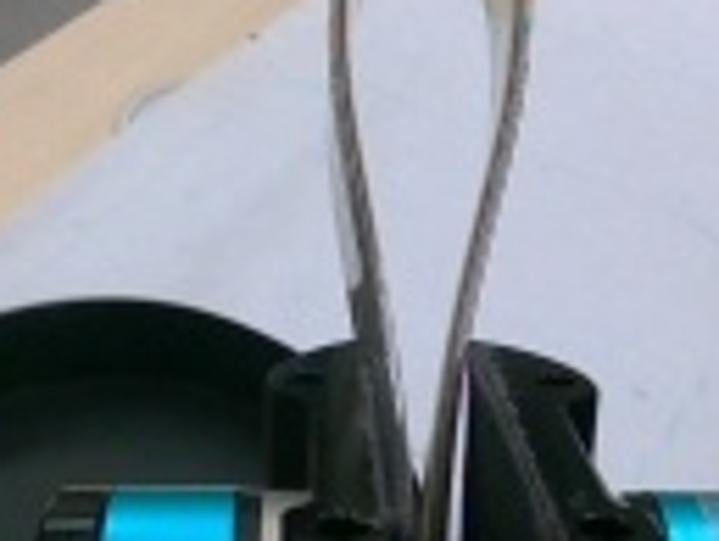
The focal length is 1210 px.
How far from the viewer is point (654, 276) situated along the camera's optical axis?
0.37m

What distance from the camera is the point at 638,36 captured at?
0.47 metres

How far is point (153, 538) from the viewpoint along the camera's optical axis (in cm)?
7.9

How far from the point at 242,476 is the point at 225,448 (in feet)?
0.03

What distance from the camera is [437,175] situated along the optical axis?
1.310 ft

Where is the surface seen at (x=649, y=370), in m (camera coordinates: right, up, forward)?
(0.081, -0.029, 0.342)

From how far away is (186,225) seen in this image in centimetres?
37.4

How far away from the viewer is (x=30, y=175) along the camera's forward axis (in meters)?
0.42

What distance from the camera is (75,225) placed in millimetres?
371

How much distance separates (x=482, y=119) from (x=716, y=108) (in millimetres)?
84

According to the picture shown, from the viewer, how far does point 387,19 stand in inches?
18.32

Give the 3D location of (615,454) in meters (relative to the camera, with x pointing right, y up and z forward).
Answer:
(0.067, -0.049, 0.319)

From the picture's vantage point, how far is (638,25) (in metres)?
0.47

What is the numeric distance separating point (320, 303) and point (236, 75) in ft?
0.38

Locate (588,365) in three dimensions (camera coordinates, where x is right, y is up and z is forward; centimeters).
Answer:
(6.4, -2.7, 34.1)
